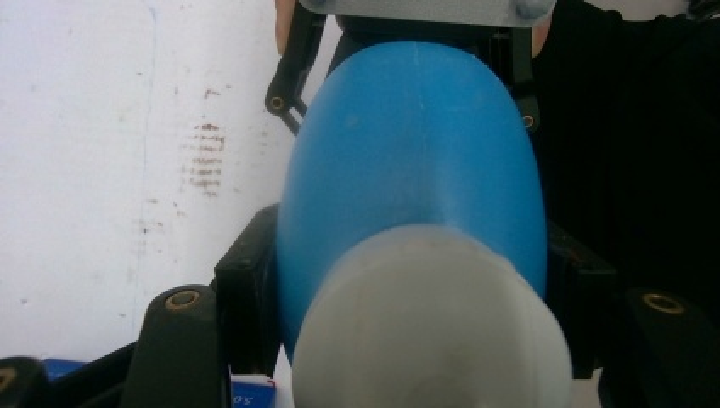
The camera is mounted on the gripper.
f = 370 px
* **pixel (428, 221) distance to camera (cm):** 6.3
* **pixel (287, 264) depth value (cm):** 7.5
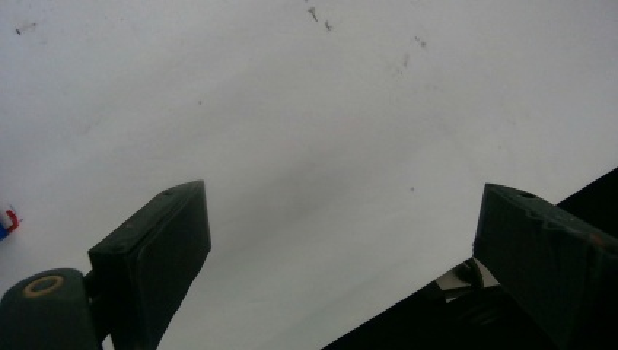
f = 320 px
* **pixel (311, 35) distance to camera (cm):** 16.7
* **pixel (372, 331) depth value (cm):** 18.9
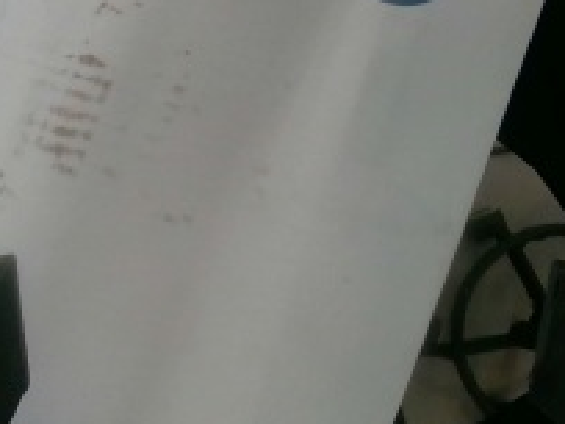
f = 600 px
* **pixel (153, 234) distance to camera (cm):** 34.8
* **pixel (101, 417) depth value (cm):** 33.6
